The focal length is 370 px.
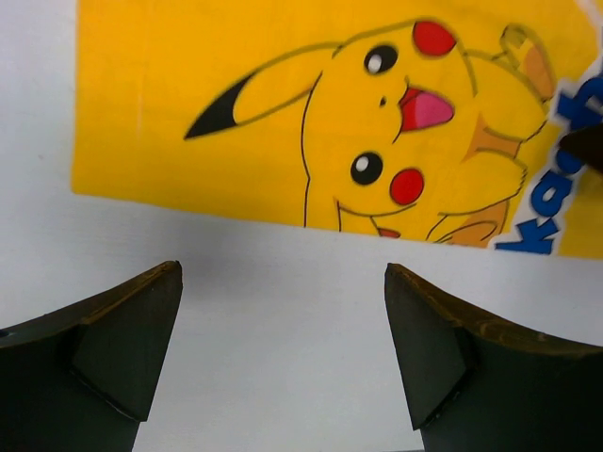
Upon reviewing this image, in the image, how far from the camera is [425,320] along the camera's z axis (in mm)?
101

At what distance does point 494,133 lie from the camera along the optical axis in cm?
33.4

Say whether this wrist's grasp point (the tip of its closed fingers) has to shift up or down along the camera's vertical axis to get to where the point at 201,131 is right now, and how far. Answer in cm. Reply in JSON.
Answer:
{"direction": "up", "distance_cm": 9.1}

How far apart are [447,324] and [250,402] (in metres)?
0.335

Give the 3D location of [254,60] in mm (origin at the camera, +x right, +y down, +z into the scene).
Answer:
(-29, -124, 270)

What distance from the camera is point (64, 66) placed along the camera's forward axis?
0.246 meters

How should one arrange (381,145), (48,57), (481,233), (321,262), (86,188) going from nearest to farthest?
(48,57) < (86,188) < (381,145) < (321,262) < (481,233)

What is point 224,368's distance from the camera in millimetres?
353

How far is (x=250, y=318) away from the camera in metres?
0.341

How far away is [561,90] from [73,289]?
0.460 m

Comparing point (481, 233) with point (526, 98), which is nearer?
point (526, 98)

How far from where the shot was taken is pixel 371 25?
0.921 feet

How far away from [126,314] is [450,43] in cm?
31.6

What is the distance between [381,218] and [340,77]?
127 mm

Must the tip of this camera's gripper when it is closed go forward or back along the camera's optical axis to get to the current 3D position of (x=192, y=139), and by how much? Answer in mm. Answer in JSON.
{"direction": "forward", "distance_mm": 129}

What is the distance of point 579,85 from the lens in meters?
0.338

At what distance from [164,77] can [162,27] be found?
0.032 metres

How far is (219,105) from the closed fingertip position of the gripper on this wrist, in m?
0.174

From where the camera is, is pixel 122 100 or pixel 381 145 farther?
pixel 381 145

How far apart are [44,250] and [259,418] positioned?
0.848 feet

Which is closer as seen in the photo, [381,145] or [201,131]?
[201,131]

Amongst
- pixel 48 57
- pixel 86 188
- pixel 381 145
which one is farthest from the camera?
pixel 381 145

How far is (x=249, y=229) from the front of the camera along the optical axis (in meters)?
0.312

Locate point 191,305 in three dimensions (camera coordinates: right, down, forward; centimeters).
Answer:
(-9.0, 6.7, 32.4)

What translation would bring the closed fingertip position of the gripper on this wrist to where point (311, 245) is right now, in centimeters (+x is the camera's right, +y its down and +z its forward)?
(2.0, -0.3, 18.1)

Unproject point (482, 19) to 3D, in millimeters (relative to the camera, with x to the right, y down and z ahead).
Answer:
(154, -171, 298)

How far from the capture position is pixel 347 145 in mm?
307
